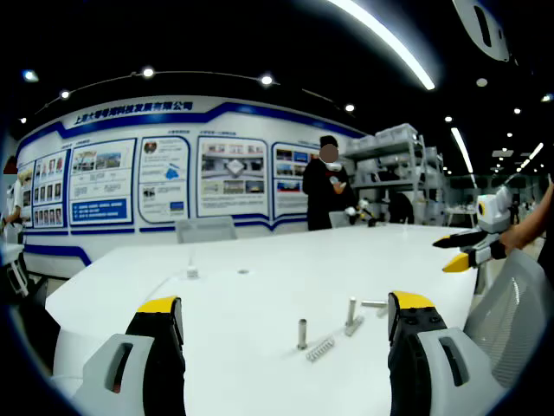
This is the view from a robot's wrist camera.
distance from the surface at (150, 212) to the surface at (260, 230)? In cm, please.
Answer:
148.3 centimetres
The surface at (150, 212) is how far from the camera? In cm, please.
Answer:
179.5 centimetres
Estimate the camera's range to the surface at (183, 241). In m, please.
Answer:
1.025 metres
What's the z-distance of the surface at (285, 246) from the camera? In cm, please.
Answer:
95.3 centimetres
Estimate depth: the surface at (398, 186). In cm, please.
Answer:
229.7 centimetres
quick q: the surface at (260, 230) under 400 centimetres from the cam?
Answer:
Yes
